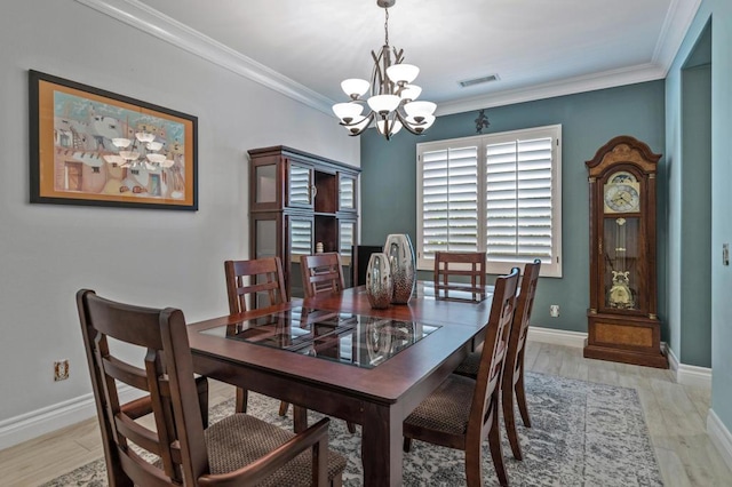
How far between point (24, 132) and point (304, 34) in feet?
6.44

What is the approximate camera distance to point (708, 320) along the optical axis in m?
3.09

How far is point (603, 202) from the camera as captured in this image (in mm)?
3723

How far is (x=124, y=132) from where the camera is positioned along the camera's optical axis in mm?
2705

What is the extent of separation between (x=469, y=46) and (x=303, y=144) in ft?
6.51

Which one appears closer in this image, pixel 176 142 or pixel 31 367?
pixel 31 367

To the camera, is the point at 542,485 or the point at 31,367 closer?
the point at 542,485

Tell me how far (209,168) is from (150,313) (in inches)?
110

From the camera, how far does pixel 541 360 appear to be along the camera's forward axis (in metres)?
3.66

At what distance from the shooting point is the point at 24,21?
7.41 ft

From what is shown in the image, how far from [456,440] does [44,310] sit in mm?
2437

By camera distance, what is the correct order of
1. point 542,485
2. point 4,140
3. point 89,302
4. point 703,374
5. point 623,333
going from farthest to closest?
point 623,333
point 703,374
point 4,140
point 542,485
point 89,302

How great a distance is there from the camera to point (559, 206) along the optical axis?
13.5 feet

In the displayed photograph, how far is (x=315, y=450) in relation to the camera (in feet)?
3.51

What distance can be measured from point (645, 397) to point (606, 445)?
0.96 m

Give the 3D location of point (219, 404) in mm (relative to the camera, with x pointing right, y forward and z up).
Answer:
(-997, 2691, -1090)

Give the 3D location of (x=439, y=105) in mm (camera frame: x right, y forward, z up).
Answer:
(884, 4754, 1652)

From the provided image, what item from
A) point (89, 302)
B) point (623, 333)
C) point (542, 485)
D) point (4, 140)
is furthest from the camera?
point (623, 333)

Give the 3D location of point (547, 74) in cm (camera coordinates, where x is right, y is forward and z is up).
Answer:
(179, 392, 167)

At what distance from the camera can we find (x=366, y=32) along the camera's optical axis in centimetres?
307

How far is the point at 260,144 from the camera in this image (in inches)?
150

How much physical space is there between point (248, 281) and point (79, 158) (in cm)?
161
